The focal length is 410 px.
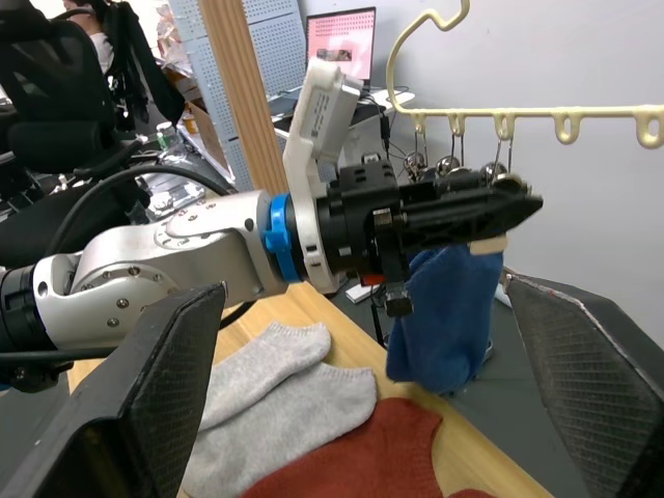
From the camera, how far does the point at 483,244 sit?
20.9cm

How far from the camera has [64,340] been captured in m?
0.196

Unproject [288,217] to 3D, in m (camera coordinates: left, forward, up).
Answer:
(0.022, 0.206, 0.014)

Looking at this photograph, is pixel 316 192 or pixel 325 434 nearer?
pixel 316 192

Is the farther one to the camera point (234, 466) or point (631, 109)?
point (234, 466)

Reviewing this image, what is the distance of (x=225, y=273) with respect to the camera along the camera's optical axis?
0.687 feet

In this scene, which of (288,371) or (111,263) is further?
(288,371)

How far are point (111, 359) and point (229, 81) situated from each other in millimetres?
474

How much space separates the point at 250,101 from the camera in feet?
1.638

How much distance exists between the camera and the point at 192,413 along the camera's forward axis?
8.1 centimetres

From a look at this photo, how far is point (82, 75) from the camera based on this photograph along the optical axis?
141.2 cm

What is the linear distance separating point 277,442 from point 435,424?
0.134 m

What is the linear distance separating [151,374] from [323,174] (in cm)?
14.7

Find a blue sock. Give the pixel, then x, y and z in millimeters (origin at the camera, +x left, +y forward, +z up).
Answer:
(446,311), at (-87, 306, -50)

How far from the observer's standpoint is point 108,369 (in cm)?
6.5

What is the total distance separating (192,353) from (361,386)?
31.5cm

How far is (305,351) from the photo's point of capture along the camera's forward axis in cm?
41.2

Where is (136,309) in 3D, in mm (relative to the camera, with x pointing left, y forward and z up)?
(94, 194, -31)
